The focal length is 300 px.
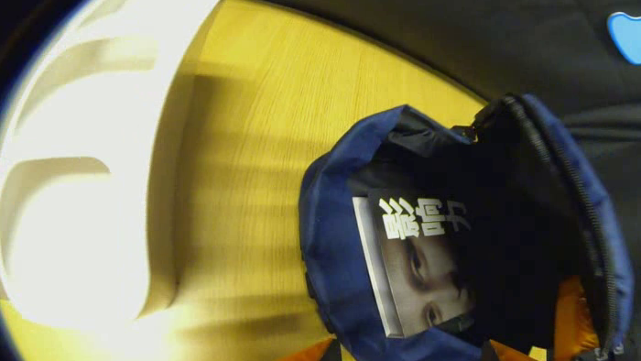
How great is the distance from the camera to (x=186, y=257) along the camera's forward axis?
229 mm

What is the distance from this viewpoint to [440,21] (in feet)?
1.141

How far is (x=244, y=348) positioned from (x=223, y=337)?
0.070ft

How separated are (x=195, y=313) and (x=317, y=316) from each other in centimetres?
11.7

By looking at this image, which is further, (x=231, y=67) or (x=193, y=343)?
(x=231, y=67)

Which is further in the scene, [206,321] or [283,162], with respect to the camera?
[283,162]

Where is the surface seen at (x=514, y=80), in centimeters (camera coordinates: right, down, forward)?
(32.6, -22.8, 42.2)

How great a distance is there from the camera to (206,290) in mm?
225

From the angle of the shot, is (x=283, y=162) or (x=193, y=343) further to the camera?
(x=283, y=162)

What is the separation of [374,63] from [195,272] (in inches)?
15.32

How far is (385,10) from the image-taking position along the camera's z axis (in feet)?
1.163

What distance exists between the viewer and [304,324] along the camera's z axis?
0.244 meters

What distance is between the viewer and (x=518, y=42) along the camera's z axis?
1.087 feet

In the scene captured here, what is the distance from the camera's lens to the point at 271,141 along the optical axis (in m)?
0.308

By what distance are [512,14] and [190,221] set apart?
1.545 feet

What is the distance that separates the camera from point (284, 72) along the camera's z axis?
342 millimetres

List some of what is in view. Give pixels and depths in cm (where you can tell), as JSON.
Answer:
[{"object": "white bookshelf", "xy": [80, 168]}, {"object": "wooden table", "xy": [263, 168], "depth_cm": 29.4}, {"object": "blue schoolbag", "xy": [331, 260]}, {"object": "book", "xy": [418, 269]}]

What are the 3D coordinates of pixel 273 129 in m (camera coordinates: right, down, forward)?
(-0.053, -0.062, 0.313)
